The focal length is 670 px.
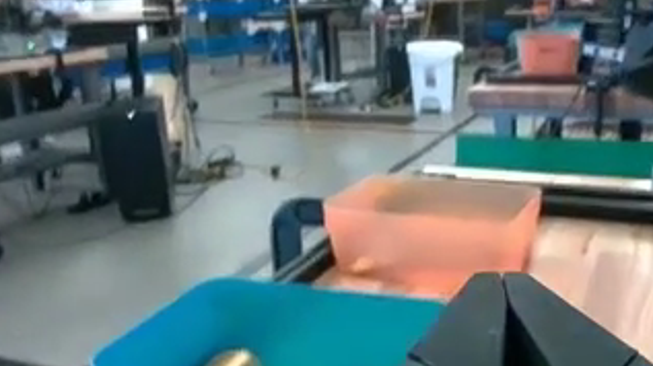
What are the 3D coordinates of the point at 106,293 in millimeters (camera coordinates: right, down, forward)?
(-842, 432, 2791)

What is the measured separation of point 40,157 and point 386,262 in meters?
3.71

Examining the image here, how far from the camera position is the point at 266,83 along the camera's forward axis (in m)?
6.31

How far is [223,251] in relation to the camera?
3.10 meters

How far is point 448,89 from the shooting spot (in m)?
5.19

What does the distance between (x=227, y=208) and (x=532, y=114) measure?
2279 millimetres

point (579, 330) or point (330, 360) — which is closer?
point (579, 330)

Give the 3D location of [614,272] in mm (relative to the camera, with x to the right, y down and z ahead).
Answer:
(268, 84, 586)

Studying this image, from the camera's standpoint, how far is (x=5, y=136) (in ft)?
11.51

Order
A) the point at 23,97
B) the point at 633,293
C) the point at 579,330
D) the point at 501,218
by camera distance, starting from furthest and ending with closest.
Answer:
the point at 23,97
the point at 501,218
the point at 633,293
the point at 579,330

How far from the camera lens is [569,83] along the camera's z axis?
1.73m

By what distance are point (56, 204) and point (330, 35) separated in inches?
99.08

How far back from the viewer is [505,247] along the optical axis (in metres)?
0.56

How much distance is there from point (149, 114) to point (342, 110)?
2.10 m

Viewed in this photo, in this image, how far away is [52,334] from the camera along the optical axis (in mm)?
2478

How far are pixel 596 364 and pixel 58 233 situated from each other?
146.57 inches

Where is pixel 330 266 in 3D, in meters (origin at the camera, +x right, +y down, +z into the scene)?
(0.007, 0.081, 0.656)

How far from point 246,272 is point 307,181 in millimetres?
1273

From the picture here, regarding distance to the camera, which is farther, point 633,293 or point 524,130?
point 524,130

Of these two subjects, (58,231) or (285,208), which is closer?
(285,208)

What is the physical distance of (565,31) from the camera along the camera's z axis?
1826 mm

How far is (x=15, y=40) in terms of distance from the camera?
3.73 meters

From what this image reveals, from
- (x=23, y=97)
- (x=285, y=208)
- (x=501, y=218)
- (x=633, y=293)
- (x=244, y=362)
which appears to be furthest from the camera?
(x=23, y=97)
